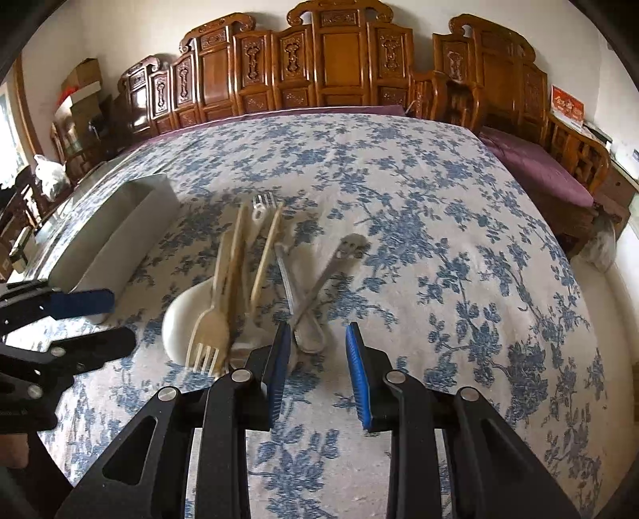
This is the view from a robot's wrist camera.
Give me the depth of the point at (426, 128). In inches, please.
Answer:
17.4 in, roughly.
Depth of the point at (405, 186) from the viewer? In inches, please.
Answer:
Depth: 11.1 in.
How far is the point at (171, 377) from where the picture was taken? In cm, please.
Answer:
Roughly 14.9 cm.
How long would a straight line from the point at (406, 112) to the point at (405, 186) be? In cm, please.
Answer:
Looks like 83.2 cm.
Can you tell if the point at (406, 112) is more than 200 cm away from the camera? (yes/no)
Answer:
No.
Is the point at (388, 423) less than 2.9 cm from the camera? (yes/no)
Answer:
No.
